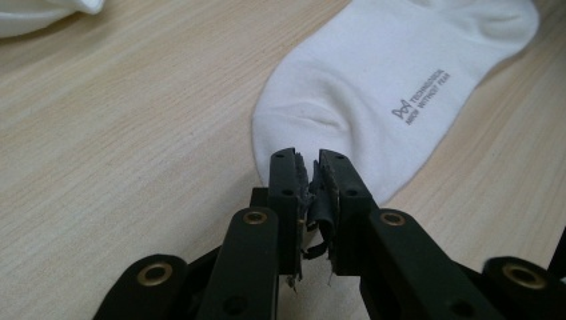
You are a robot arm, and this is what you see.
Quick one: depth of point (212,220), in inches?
around 4.2 in
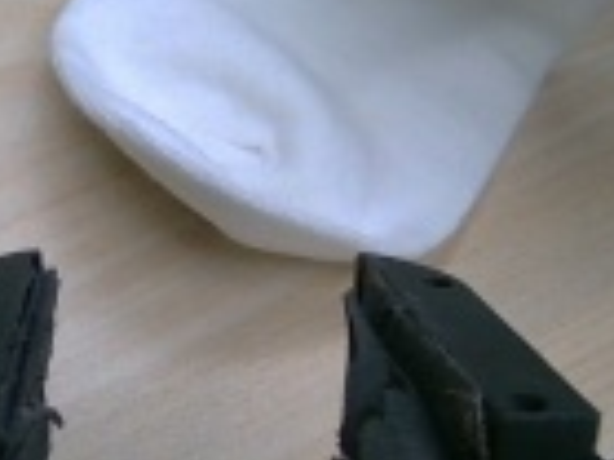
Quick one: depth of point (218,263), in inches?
around 6.3 in
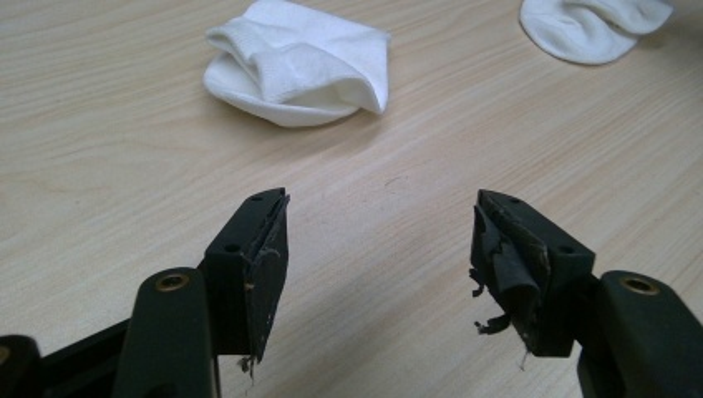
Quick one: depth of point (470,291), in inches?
around 5.4 in
